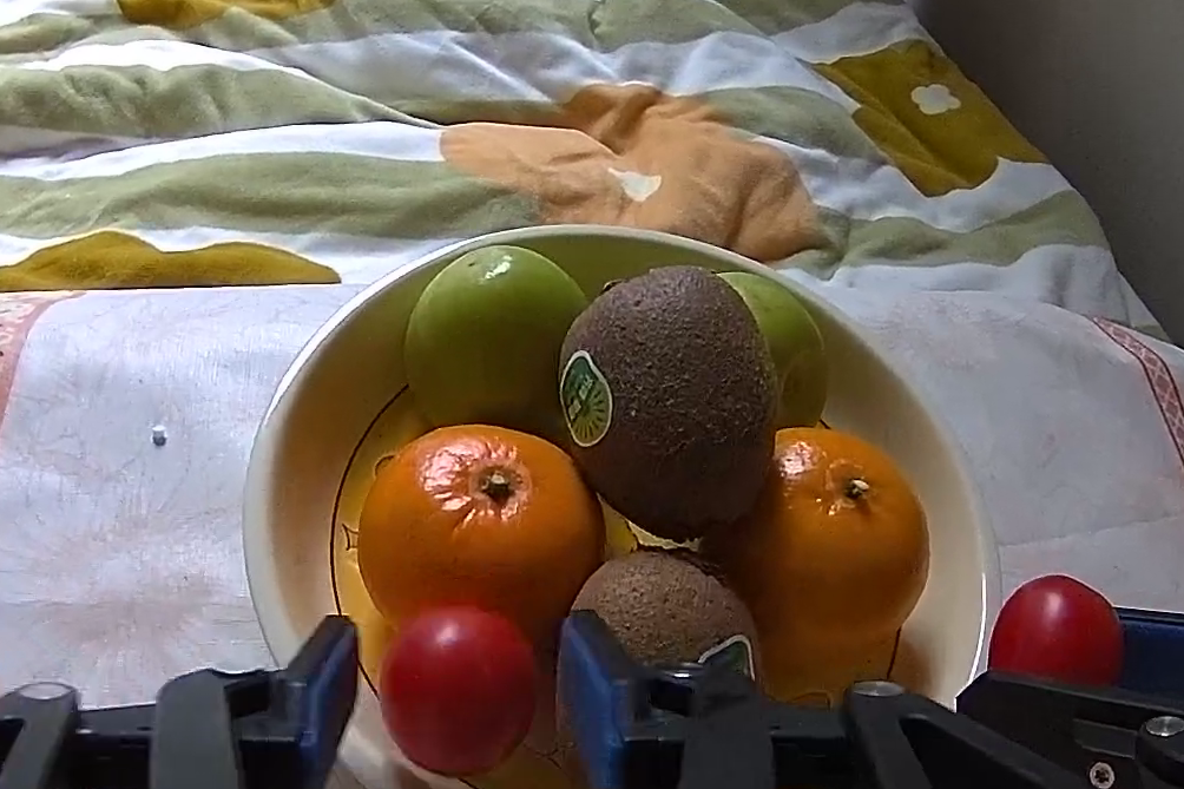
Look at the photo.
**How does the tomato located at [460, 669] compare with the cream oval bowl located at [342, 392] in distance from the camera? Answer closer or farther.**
Closer.

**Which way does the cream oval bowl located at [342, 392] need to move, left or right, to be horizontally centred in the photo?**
Right.

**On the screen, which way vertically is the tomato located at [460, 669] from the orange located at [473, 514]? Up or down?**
Down.

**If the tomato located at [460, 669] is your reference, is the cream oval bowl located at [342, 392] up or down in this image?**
Up.

